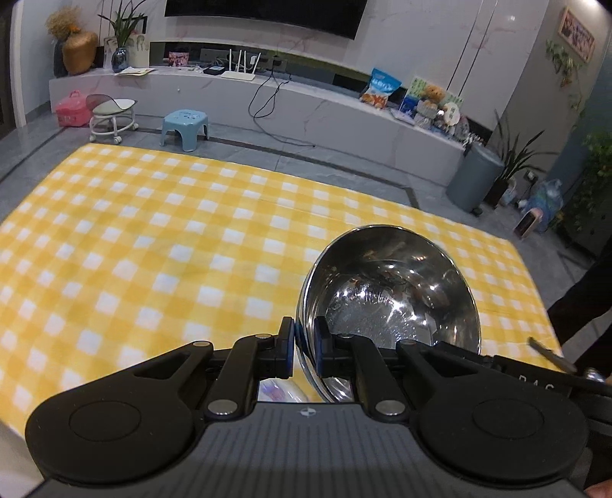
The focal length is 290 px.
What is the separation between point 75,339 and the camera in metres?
0.241

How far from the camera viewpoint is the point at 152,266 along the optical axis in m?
0.342

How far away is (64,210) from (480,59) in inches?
85.12

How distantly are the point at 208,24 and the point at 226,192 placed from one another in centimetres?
162.9

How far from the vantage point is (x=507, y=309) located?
45.7cm

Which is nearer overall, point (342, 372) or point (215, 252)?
point (342, 372)

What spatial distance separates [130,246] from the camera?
1.155 feet

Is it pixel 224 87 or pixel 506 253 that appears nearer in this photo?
pixel 506 253

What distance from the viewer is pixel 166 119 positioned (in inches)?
46.92

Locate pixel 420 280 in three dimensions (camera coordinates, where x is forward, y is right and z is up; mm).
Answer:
(191, 81, -18)

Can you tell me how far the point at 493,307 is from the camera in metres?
0.451

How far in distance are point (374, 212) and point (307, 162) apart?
1011 mm

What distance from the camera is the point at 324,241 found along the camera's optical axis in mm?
455

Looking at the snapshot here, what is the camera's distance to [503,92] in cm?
138.6

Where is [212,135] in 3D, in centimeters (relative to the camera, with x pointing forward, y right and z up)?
(144.9, -52.3, 67.2)

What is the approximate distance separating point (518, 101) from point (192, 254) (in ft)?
7.333

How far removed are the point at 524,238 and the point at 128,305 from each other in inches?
88.68

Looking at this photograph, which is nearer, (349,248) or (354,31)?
(349,248)

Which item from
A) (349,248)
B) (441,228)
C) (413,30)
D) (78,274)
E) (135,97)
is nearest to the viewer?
(349,248)

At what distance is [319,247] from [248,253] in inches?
4.40

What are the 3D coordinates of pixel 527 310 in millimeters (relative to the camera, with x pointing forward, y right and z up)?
(470, 474, -118)

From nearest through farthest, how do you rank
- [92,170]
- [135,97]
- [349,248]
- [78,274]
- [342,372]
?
[342,372], [349,248], [78,274], [92,170], [135,97]

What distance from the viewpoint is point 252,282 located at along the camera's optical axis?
0.367 metres
